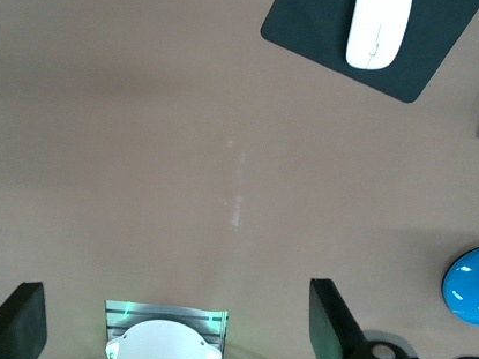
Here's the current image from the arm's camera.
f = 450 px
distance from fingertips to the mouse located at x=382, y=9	41.2 cm
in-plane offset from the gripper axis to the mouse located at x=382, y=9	19.7 cm to the right / 15.1 cm up
